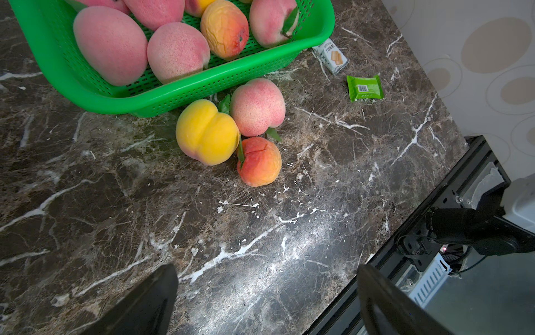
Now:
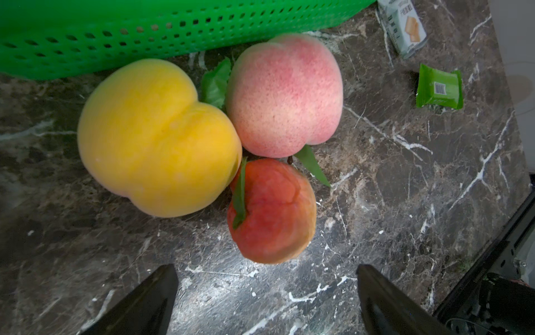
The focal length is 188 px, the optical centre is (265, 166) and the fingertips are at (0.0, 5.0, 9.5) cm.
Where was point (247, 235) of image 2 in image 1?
[245, 166]
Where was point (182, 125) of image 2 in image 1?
[214, 121]
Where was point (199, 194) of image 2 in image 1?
[223, 153]
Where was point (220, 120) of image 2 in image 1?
[228, 118]
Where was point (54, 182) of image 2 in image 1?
[156, 161]
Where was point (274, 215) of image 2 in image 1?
[256, 155]
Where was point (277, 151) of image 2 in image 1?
[255, 130]
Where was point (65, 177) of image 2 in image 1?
[160, 159]
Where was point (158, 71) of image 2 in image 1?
[204, 103]
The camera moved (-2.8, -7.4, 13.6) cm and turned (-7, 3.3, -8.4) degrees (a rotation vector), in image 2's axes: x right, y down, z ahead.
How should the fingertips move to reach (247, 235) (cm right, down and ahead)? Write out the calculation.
Same point in image 1: (245, 166)
Lens distortion: small
With the camera's turn undone = (245, 166) rotated by (7, -3.3, 8.4) degrees = (236, 139)
Disparity in y = 139 - 235 = -96 px
Pixels from centre = 139 - 166 = -27 px
Depth = (focal length * move down - pixels from centre * move ahead) / disparity = (188 * (-7.4) - (-27) * 13.6) / (-96) = (-1391.2 - (-367.2)) / (-96) = -1024 / (-96) = 10.7 cm
Right of the camera ~ -1.0 cm
Down from the camera ~ 3.6 cm
From the fingertips = (right, down, depth) - fingertips = (-1.0, 3.6, 10.7) - (0.0, 5.0, 9.5) = (-1.0, -1.4, 1.2) cm
Between the fingers? no
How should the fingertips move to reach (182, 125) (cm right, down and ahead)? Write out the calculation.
Same point in image 1: (214, 121)
Lens distortion: small, but non-square pixels can throw off triangulation
Depth by eye ~ 8.8 cm
Right of the camera = (x - centre x) * depth / focal length = (182 - 265) * 8.8 / 188 = -3.9 cm
Down from the camera = (y - centre y) * depth / focal length = (125 - 166) * 8.8 / 188 = -1.9 cm
From the fingertips = (right, down, depth) - fingertips = (-3.9, -1.9, 8.8) - (0.0, 5.0, 9.5) = (-3.9, -6.9, -0.7) cm
Between the fingers? no
